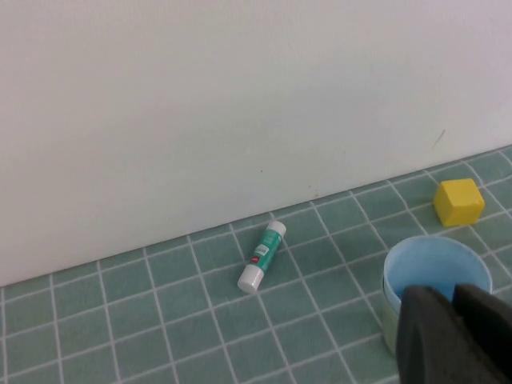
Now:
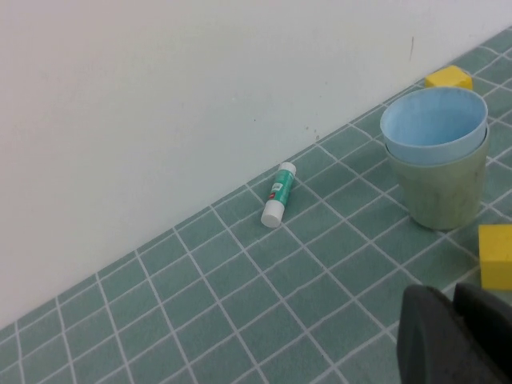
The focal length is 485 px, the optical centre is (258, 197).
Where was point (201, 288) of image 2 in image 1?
[158, 338]
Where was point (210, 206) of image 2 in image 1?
[188, 238]
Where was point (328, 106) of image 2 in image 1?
[337, 174]
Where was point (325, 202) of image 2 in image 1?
[304, 282]
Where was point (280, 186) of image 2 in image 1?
[266, 250]
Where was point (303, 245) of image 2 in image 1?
[272, 326]
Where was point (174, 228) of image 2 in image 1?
[144, 250]
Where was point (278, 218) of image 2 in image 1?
[254, 287]
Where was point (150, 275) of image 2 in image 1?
[108, 302]
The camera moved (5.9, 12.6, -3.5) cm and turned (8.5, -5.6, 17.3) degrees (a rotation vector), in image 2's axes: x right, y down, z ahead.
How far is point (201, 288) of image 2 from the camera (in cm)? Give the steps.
Same point in image 1: (158, 338)
Lens distortion: small
Corrected for the turn = (158, 338) rotated by (-8.5, 5.6, -17.3) degrees = (261, 435)
Parallax in y = 435 - 288 = 147 px
Pixels from centre = 435 - 197 = 238 px
Depth = (focal length × move down - pixels from centre × move ahead) / parallax = (485 × 12.6 - 238 × (-3.5)) / 147 = (6111 - (-833)) / 147 = 6944 / 147 = 47.2 cm
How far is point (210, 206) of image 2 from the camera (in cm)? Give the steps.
Same point in image 1: (188, 238)
Lens distortion: small
Corrected for the turn = (188, 238) rotated by (-8.5, 5.6, -17.3) degrees = (261, 323)
Parallax in y = 323 - 206 = 117 px
Pixels from centre = 323 - 197 = 126 px
Depth = (focal length × move down - pixels from centre × move ahead) / parallax = (485 × 12.6 - 126 × (-3.5)) / 117 = (6111 - (-441)) / 117 = 6552 / 117 = 56.0 cm
